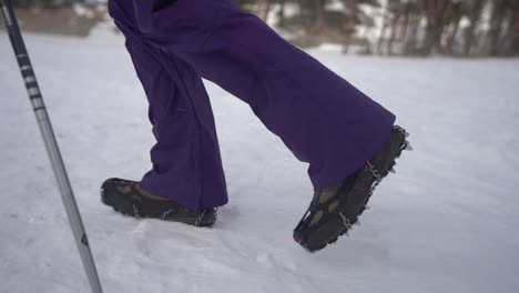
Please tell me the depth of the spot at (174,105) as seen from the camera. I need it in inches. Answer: 46.1
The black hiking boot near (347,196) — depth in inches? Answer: 39.4
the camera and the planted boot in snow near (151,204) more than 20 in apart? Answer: Yes.
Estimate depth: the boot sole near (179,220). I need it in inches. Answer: 47.0
